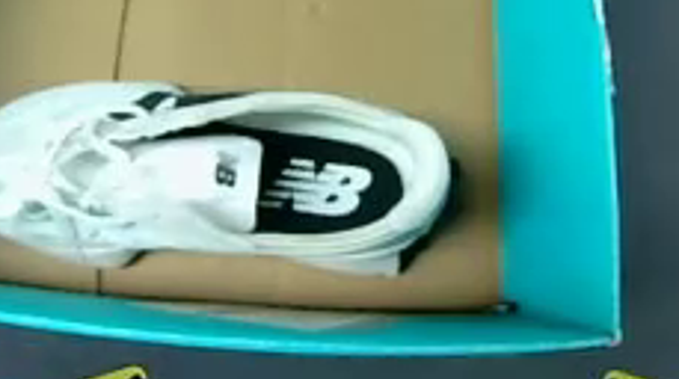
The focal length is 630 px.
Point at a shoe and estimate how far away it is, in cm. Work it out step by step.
Pixel: (99, 173)
Endpoints: (199, 250), (204, 96)
Span in the image = √((204 - 199)² + (250 - 96)²) = 154 px
Actual span ≈ 7.8 cm
Depth = focal length · actual span / span in the image = 630 · 7.8 / 154 = 31.9 cm
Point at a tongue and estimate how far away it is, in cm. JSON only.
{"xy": [212, 173], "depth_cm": 29.6}
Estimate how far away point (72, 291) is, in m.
0.356
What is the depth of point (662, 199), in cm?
41.8
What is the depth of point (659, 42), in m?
0.438
